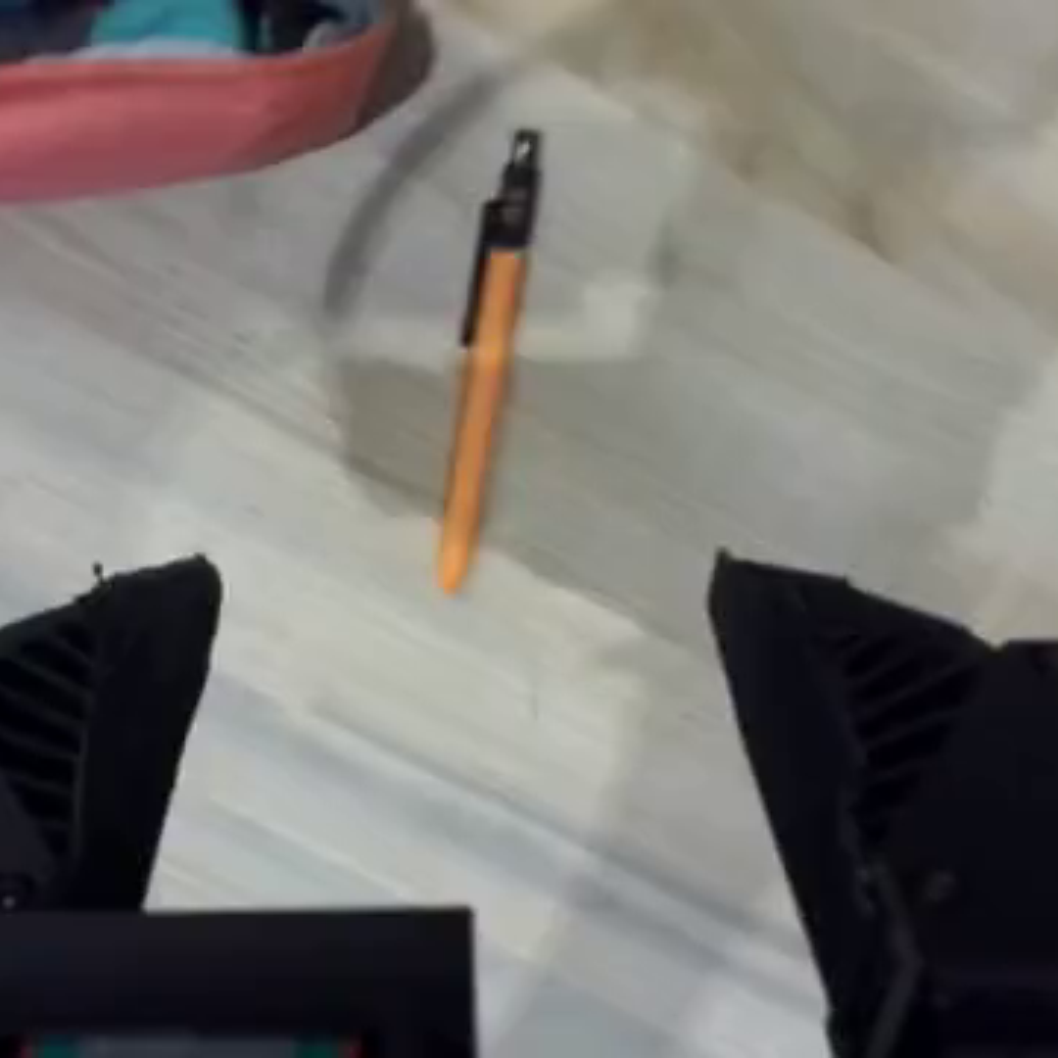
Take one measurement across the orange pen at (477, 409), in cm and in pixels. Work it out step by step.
Real span ≈ 14.4 cm
Edge pixels: (450, 592), (520, 130)
Apparent span = √((520 - 450)² + (592 - 130)²) = 467 px
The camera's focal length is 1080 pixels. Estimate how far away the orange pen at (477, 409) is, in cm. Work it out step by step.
Depth = focal length · real span / apparent span = 1080 · 14.4 / 467 = 33.3 cm
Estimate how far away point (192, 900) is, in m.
0.424
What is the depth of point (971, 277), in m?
0.306
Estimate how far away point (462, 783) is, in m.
0.388
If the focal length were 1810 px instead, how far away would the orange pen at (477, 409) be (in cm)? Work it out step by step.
Depth = focal length · real span / apparent span = 1810 · 14.4 / 467 = 55.8 cm
